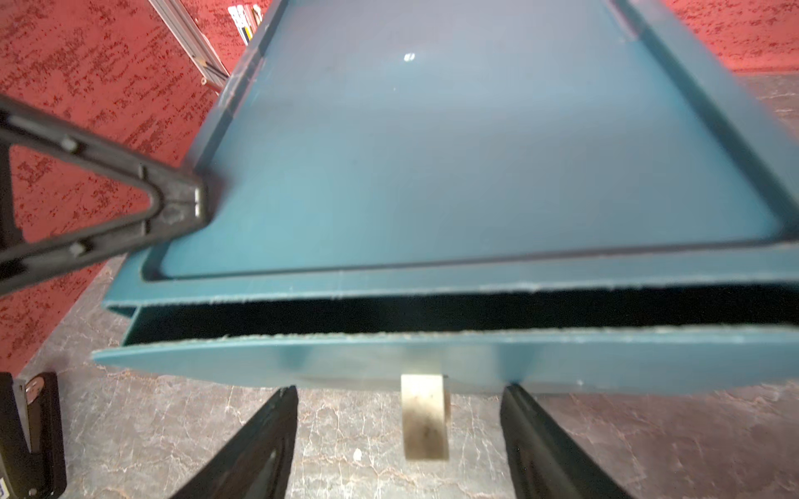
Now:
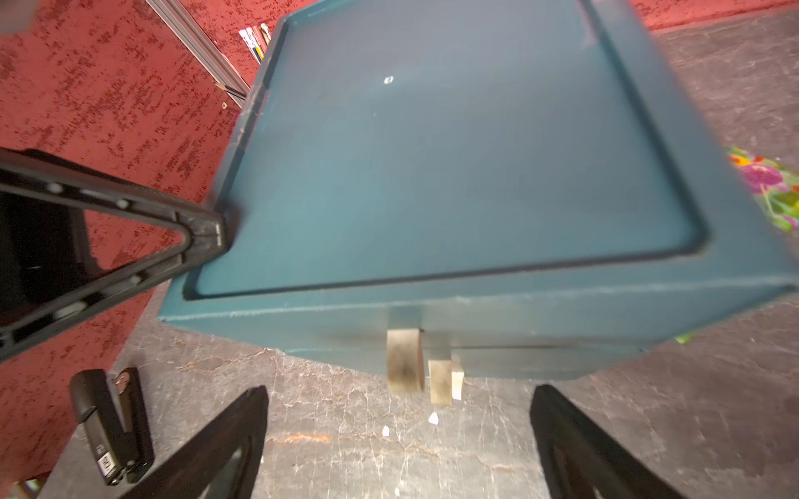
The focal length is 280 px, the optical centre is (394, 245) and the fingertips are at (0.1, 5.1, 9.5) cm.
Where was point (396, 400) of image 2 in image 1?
[371, 419]
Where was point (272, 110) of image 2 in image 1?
[268, 78]
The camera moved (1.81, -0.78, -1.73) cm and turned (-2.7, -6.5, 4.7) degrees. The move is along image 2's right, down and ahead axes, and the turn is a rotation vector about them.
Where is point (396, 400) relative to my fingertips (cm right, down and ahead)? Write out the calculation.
Match in image 1: (371, 419)
Lens distortion: small
Corrected for the turn = (371, 419) rotated by (2.7, 6.5, -4.7) degrees = (416, 401)
Shift in x = 416 − 396 = 20 px
Pixels from centre = 416 − 394 = 22 px
Depth = (focal length × move right − pixels from centre × move ahead) / shift = (280 × 1.81 − 22 × (-1.73)) / 20 = (506.8 − (-38.06)) / 20 = 544.86 / 20 = 27.2 cm
Right of the camera ≈ 0.2 cm
Down from the camera ≈ 14.1 cm
Offset = (right, down, depth) − fingertips = (0.2, 14.1, 27.2) − (0.1, 5.1, 9.5) = (0.1, 9.0, 17.7) cm
Is that point where the fingertips would close? no
